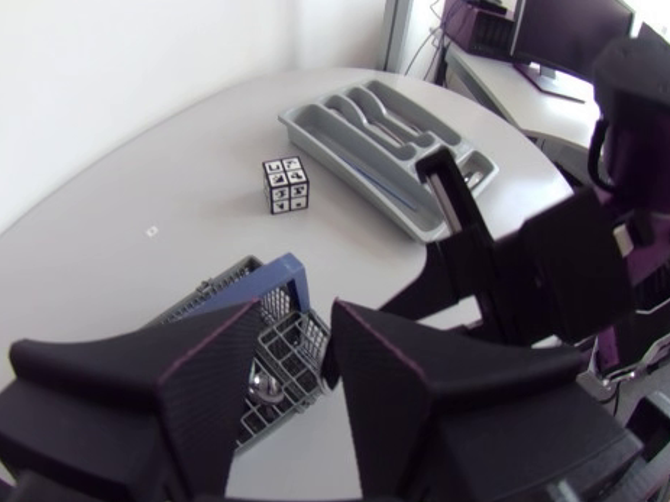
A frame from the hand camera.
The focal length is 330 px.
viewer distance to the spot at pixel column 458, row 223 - 15.8 cm
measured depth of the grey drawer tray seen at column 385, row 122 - 65.1 cm
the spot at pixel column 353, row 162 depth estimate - 58.9 cm
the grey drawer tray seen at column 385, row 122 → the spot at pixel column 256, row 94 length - 31.5 cm
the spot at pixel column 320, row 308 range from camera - 43.0 cm
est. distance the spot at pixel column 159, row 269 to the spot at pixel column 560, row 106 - 133.5 cm
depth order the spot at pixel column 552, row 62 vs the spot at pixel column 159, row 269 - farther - the spot at pixel column 552, row 62
